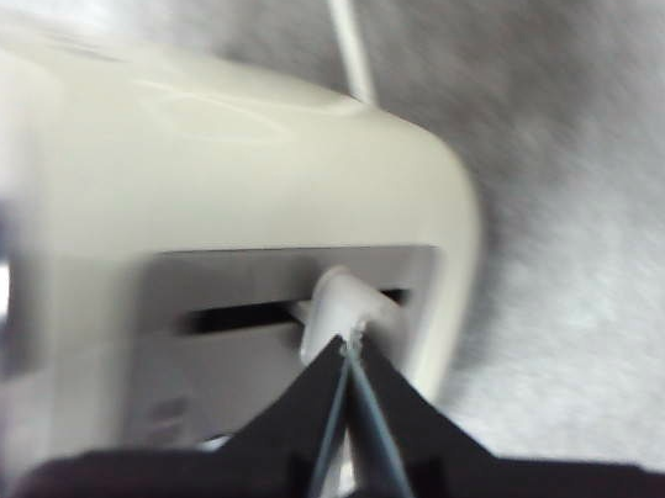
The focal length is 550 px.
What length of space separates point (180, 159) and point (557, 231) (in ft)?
0.45

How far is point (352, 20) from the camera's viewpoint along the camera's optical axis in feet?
0.85

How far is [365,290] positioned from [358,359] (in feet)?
0.09

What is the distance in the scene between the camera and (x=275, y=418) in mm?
91

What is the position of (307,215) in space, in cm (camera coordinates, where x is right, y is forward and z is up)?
(-0.6, 14.2, 0.9)

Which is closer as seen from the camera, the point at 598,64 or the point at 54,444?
the point at 54,444

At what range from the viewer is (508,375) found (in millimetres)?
214

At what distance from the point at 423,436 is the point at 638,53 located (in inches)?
5.97

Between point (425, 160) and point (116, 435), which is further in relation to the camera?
point (425, 160)

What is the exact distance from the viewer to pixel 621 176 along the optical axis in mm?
180

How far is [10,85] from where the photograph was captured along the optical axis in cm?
10.8

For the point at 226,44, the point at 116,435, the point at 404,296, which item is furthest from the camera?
the point at 226,44

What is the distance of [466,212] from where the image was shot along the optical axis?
190mm

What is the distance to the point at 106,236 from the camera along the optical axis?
10.9 centimetres

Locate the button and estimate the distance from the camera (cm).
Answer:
(347, 305), 13.6 cm

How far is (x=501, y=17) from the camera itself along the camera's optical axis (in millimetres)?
205

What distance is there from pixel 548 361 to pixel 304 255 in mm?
113

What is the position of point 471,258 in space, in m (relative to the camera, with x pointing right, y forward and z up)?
(0.049, 0.194, -0.003)
